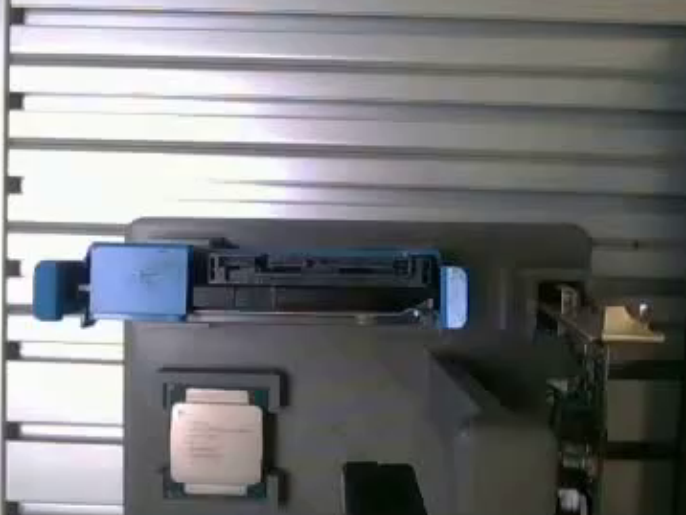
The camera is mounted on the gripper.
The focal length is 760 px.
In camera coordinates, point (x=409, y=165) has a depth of thirty-six centimetres.
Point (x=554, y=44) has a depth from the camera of thirty-six centimetres.
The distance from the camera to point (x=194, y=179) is thirty-six centimetres.
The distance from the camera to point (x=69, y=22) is thirty-six centimetres.
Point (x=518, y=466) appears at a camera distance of twenty-two centimetres.
